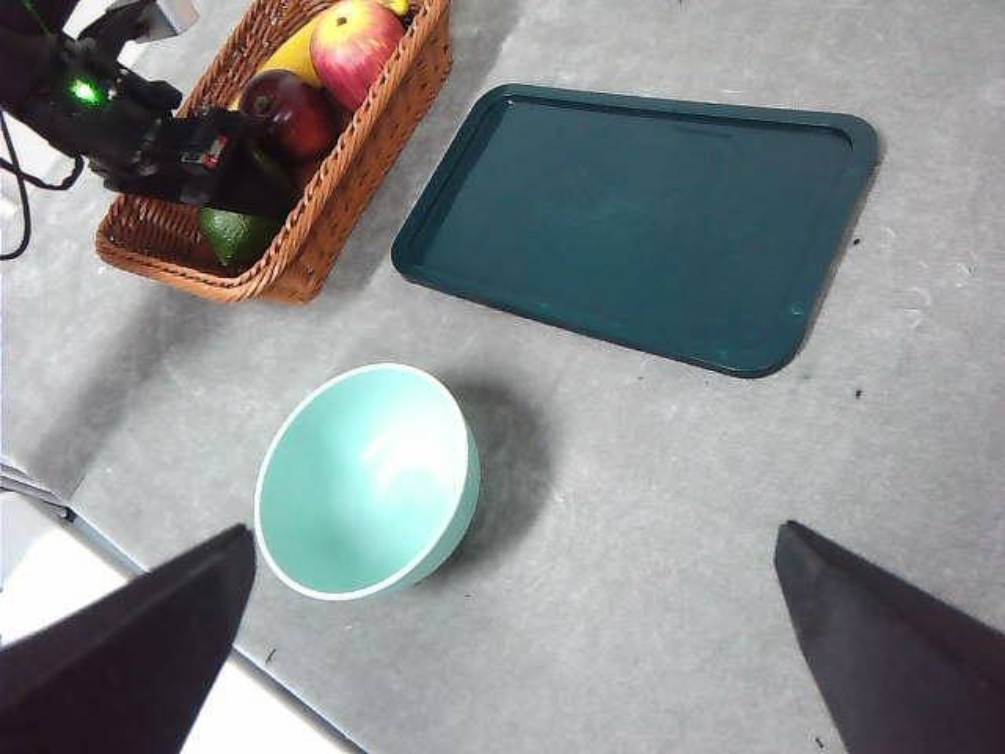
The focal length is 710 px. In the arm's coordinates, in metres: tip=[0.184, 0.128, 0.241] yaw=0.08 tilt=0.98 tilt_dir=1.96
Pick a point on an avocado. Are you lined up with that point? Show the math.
Avocado: pixel (237, 237)
Spot straight below the gripper: (730, 697)
Error right in the image ≈ -0.273 m
Error up in the image ≈ 0.290 m
Image right, in the arm's axes = (cos(yaw), sin(yaw)) = (cos(0.08), sin(0.08)) = (0.997, 0.080)
Image up, in the arm's axes = (-sin(yaw), cos(yaw)) = (-0.080, 0.997)
Move = error right · image right + error up · image up = -0.273 · (0.997, 0.080) + 0.290 · (-0.080, 0.997) = (-0.295, 0.267) m
New position = tip + move = (0.184, 0.128) + (-0.295, 0.267) = (-0.111, 0.395) m
Distance to move = √((-0.295)² + 0.267²) = 0.398 m
Lined up (within 0.02 m)? 0.398 ≥ 0.02, so no
